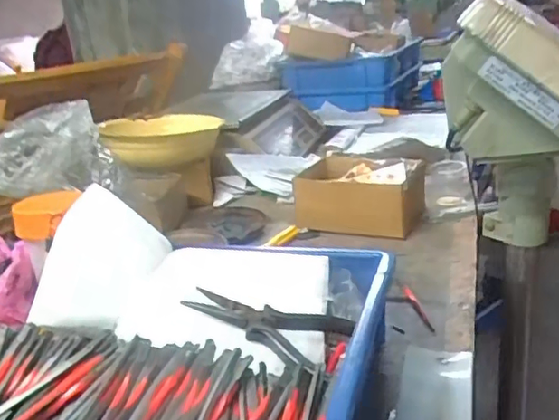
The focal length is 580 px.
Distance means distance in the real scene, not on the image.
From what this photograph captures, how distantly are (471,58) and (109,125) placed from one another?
60.2 centimetres

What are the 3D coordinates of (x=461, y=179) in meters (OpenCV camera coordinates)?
(0.269, -0.045, 0.855)

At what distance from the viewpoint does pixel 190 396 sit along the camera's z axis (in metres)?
0.367

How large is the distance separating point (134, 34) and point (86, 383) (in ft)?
3.778

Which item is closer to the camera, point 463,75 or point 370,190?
point 463,75

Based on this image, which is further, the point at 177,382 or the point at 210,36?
the point at 210,36

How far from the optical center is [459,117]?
0.545m

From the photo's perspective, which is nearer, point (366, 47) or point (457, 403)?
point (457, 403)

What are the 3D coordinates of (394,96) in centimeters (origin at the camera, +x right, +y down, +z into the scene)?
(28.3, -27.9, 142.3)

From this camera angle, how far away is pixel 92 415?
1.255 feet

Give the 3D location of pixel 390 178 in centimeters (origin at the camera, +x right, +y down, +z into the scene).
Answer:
(14.8, -4.2, 77.5)

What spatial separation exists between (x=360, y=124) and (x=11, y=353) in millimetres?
905

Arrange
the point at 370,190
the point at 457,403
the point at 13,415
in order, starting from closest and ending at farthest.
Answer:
the point at 13,415 → the point at 457,403 → the point at 370,190

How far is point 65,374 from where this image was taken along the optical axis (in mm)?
407

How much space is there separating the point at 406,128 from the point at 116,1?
0.716 meters

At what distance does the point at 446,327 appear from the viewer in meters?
0.525

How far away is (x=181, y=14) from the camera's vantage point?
53.64 inches

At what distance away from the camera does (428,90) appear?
60.03 inches

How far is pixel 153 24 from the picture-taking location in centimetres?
139.2

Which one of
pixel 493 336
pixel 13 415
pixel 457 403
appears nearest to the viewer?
pixel 13 415

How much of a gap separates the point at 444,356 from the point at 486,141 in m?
0.197

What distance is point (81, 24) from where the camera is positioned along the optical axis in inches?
54.46

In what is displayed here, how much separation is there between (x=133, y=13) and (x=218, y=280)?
3.363 feet
